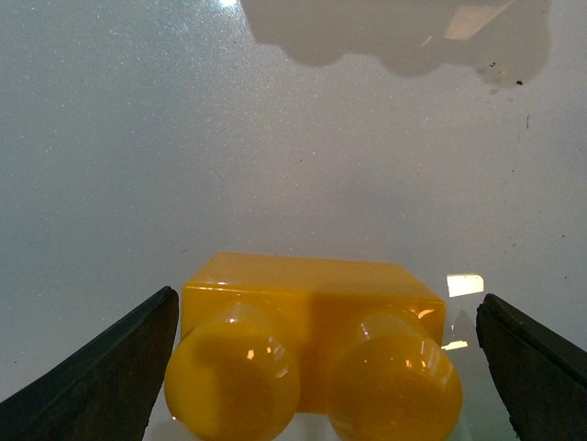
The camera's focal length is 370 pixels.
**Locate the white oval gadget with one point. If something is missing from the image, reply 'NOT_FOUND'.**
NOT_FOUND

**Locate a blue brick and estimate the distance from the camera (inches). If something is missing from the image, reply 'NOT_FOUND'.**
NOT_FOUND

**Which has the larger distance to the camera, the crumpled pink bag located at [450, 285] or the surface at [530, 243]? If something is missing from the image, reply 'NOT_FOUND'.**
NOT_FOUND

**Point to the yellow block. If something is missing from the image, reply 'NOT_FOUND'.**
[313, 308]

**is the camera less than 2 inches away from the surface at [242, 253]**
No.

